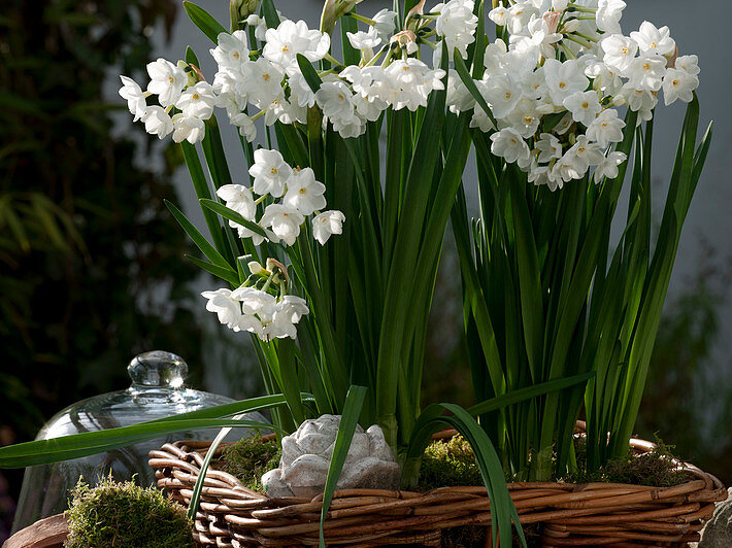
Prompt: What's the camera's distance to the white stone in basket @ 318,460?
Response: The camera is 125.2 cm from the white stone in basket @ 318,460.

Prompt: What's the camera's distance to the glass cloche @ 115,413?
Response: The camera is 163.8 cm from the glass cloche @ 115,413.

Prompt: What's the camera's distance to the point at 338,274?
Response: The camera is 134.4 cm from the point at 338,274.

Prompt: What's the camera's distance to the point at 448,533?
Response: The camera is 126.1 cm from the point at 448,533.

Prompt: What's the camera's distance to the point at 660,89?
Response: The camera is 129.8 cm from the point at 660,89.

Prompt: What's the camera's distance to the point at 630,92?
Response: The camera is 126.7 cm from the point at 630,92.

